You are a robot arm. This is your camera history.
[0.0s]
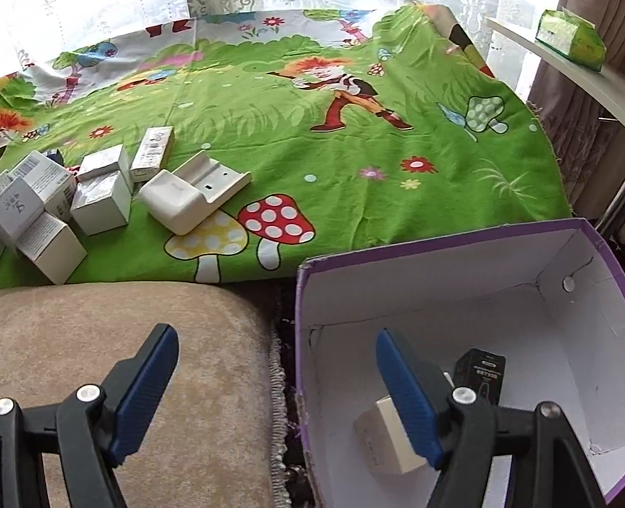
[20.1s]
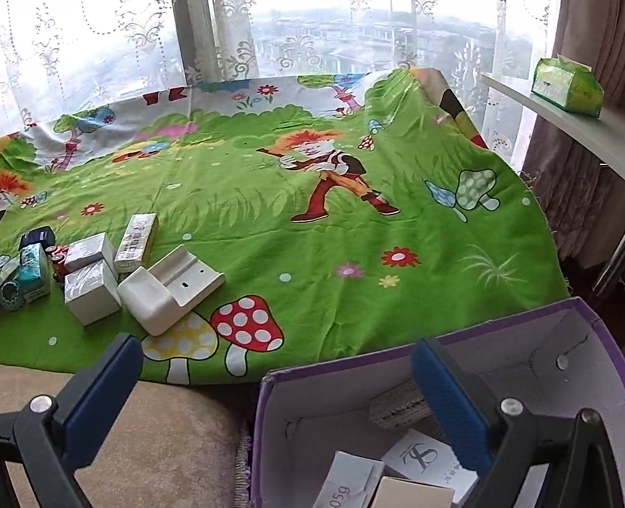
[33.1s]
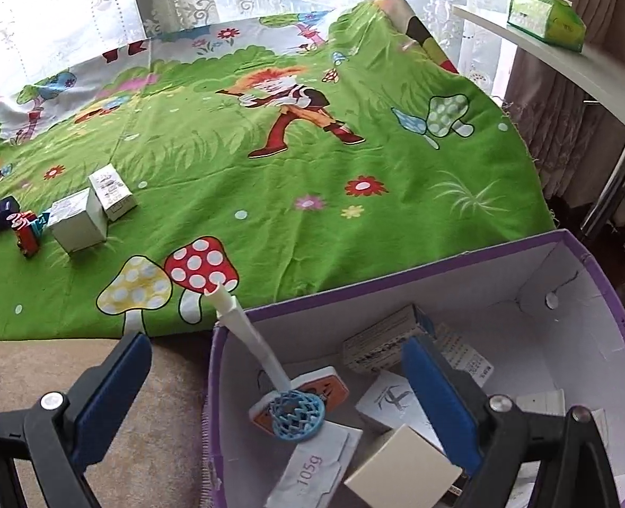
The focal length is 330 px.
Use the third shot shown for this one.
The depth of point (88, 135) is 38.4 cm.
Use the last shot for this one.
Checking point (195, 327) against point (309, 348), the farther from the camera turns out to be point (309, 348).
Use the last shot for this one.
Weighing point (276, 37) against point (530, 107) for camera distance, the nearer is point (276, 37).
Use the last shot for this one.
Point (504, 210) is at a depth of 25.0 cm.
